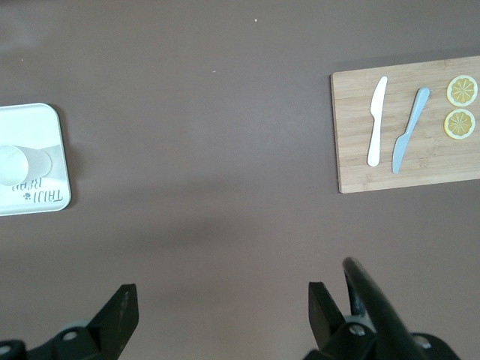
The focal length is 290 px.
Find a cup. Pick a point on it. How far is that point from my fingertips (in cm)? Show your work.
Where the fingertips would meet: pixel (222, 286), depth ≈ 16.4 cm
Cup: pixel (23, 163), depth ≈ 52.8 cm
Ahead = object depth − fingertip depth = 52.8 − 16.4 = 36.4 cm
Right of the fingertips ≈ -39.0 cm
Down from the fingertips ≈ -9.2 cm
Total distance = √(ahead² + right² + down²) = √(36.4² + (-39.0)² + (-9.2)²) = 54.1 cm
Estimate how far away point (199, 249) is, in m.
0.611
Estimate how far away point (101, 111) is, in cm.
58.1
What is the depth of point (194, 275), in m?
0.617
